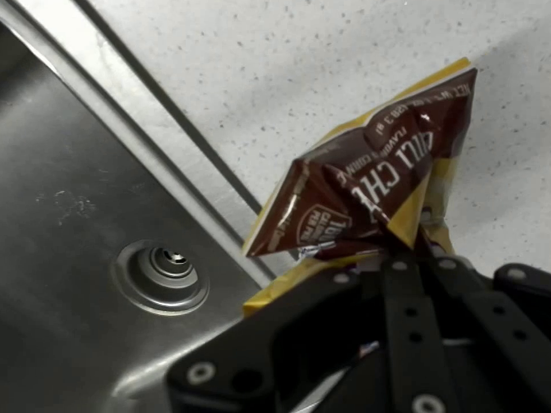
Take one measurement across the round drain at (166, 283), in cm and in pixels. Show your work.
Actual span ≈ 11.5 cm
Endpoints: (116, 258), (202, 301)
Apparent span = √((202 − 116)² + (301 − 258)²) = 96 px
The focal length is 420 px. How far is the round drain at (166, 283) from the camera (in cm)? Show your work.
Distance = focal length × actual span / apparent span = 420 × 11.5 / 96 = 50.3 cm
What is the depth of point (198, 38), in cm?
25.0
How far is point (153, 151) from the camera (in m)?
0.286
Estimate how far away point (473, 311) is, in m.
0.096
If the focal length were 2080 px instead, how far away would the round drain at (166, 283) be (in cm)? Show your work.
Distance = focal length × actual span / apparent span = 2080 × 11.5 / 96 = 249.2 cm
